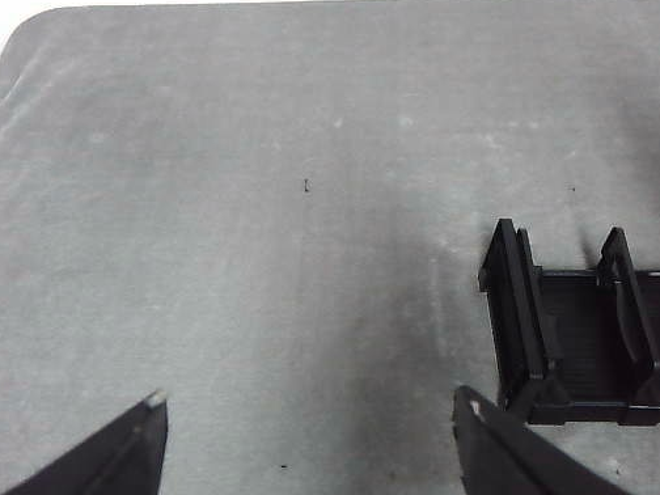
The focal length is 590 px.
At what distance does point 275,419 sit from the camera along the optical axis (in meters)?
0.416

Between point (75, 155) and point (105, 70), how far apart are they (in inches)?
4.98

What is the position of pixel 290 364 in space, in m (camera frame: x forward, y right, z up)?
(0.441, -0.030, -0.088)

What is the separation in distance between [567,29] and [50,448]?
64.0 centimetres

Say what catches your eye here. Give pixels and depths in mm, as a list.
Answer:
- rack (597, 345): 439 mm

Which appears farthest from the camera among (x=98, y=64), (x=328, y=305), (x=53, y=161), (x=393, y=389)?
(x=98, y=64)

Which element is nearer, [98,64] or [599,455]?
[599,455]

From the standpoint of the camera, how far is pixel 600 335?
1.453 ft

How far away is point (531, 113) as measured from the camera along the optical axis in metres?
0.588

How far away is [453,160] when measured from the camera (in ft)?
1.822

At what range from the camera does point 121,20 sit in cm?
70.1

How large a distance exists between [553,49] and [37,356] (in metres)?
0.578

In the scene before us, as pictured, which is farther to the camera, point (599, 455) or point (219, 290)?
point (219, 290)

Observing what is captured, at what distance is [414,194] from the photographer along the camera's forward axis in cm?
53.3

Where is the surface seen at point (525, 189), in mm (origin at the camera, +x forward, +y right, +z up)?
(533, 172, 51)

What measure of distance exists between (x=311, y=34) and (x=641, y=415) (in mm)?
499

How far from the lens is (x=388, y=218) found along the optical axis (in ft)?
1.703

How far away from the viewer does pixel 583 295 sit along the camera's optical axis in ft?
1.521
